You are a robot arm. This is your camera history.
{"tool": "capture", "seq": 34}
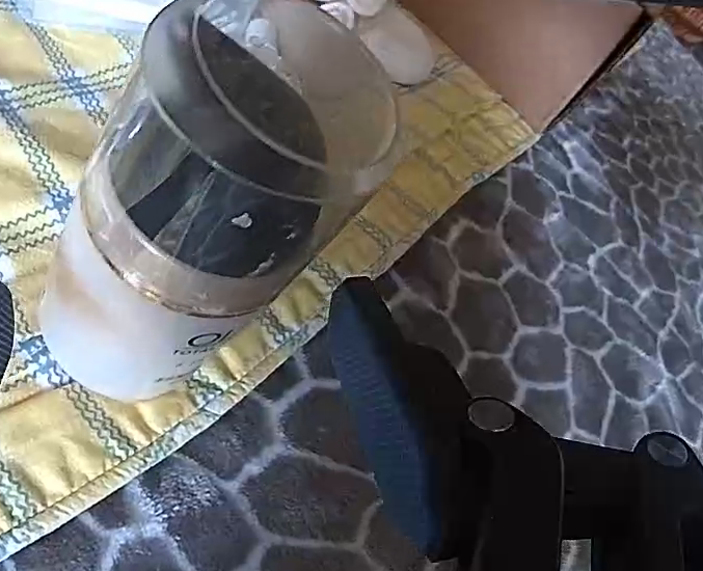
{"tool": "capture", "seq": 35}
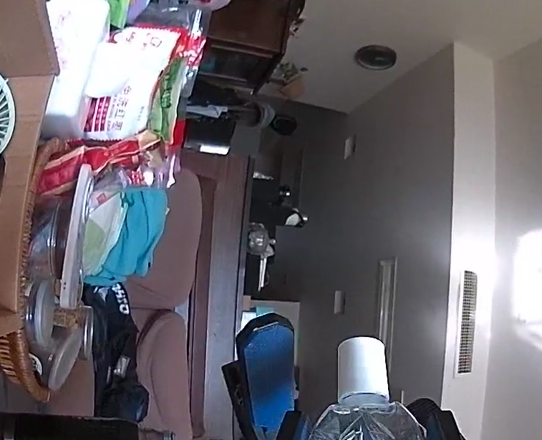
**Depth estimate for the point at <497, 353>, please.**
233.2 cm

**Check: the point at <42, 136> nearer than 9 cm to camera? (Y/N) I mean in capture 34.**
N

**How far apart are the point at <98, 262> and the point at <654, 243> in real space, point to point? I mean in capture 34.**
32.1 cm

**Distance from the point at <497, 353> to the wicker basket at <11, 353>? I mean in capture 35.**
262.3 cm

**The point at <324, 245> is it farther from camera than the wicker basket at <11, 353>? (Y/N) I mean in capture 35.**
Y

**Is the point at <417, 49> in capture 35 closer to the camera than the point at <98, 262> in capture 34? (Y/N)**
N

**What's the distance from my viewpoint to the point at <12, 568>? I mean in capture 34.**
11.9 cm

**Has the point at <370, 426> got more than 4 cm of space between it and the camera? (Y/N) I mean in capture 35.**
Y

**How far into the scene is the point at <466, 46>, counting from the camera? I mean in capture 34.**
32.5 cm

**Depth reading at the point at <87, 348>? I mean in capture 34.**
13.3 cm

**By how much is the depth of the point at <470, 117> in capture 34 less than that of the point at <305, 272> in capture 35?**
431.1 cm

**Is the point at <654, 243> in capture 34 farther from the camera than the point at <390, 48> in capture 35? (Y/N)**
N

